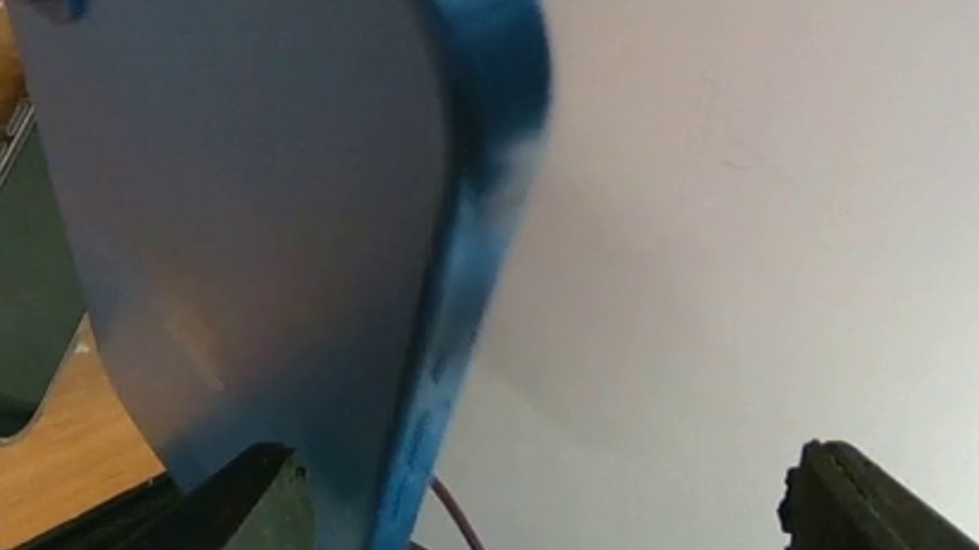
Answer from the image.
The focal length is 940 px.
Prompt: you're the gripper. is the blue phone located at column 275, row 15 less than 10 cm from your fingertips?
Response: yes

